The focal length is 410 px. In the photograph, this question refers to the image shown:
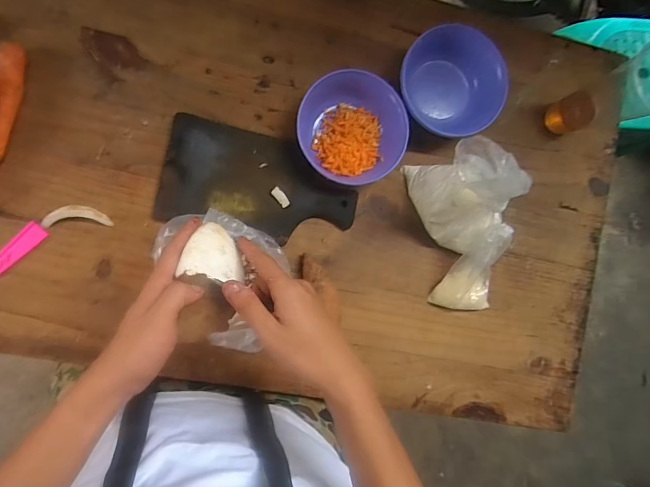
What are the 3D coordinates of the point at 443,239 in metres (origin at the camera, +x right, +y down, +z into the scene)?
(0.166, -0.005, 0.603)

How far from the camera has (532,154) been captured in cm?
71.9

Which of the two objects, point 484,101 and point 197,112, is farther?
point 484,101

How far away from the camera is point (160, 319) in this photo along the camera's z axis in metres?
0.321

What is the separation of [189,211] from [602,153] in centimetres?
69.5

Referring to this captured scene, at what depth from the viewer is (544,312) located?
0.693m

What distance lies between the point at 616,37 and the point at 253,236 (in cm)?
122.9

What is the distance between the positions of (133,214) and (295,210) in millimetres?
215

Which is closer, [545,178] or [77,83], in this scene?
[77,83]

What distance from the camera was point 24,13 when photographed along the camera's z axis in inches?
19.46

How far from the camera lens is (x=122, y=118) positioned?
20.54 inches

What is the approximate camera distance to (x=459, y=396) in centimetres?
64.6

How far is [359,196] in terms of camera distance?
0.593 metres

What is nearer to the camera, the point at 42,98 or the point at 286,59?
the point at 42,98

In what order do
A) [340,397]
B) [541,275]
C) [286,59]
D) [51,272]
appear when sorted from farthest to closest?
1. [541,275]
2. [286,59]
3. [51,272]
4. [340,397]

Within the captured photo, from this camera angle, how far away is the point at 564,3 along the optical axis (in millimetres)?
1587

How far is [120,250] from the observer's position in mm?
510

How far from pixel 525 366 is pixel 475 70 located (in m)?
0.464

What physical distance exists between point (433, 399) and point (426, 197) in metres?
0.299

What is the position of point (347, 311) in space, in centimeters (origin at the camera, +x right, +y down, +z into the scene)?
(3.1, 9.7, 59.0)

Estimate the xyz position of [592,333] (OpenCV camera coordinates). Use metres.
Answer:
(1.272, 0.431, 2.092)

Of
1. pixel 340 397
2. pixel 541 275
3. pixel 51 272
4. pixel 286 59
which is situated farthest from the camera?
pixel 541 275

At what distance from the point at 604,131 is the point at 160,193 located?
0.732m
